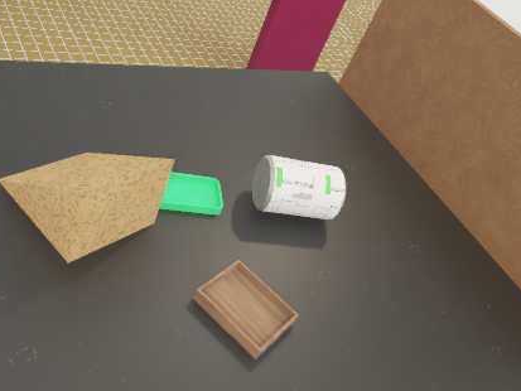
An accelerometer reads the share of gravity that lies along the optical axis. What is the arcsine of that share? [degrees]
40
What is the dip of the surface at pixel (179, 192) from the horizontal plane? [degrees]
0
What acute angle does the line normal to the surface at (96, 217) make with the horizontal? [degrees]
0
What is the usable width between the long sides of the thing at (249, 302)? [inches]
2.5
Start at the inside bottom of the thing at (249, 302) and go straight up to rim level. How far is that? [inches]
0.5
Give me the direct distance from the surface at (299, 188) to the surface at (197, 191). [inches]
5.2
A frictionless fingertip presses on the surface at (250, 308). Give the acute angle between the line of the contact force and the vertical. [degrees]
0
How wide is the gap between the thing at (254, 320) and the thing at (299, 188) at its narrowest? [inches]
3.6
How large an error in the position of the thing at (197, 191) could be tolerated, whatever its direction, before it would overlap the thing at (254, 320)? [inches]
3.3
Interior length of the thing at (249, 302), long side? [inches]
3.4
